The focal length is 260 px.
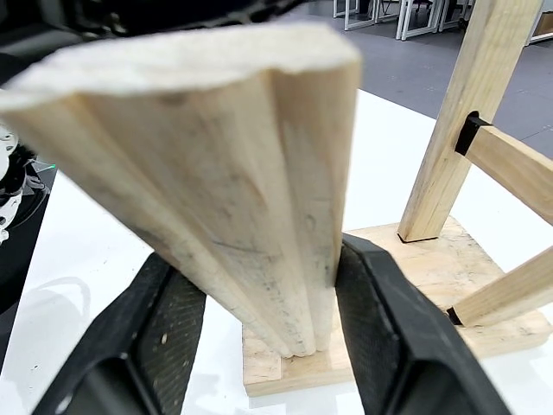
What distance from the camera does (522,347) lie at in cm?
21.2

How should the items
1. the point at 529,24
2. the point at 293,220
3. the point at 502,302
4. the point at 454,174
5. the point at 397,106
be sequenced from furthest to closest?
1. the point at 397,106
2. the point at 454,174
3. the point at 502,302
4. the point at 529,24
5. the point at 293,220

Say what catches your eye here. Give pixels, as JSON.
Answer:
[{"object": "leg", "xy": [260, 199]}]

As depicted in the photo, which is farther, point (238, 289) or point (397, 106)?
point (397, 106)

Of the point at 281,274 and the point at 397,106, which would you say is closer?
the point at 281,274

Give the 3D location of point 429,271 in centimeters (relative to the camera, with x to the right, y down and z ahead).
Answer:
(14.5, 4.3, 24.4)

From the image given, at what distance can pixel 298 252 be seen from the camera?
0.07 metres

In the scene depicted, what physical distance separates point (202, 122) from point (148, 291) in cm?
4.3

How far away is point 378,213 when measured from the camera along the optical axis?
1.131ft

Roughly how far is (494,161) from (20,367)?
425mm

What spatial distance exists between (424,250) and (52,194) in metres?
0.57

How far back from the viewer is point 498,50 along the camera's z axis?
0.15m

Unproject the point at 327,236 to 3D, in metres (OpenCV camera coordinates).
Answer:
(0.013, 0.003, 0.063)

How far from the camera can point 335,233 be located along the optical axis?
2.50 inches

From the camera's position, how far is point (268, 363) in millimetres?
198

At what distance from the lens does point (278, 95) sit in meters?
0.04

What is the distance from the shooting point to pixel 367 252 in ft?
0.23

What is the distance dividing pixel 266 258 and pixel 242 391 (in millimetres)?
198
